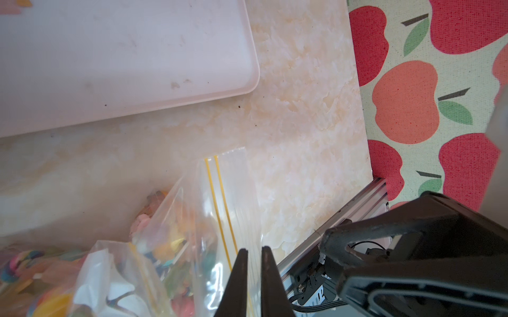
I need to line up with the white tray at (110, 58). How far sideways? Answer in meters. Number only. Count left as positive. 0.144
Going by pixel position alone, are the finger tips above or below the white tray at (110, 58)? Below
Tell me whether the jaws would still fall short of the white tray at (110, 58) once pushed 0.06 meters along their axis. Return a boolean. True
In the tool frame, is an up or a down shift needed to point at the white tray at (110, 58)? up
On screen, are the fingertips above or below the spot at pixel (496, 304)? Above
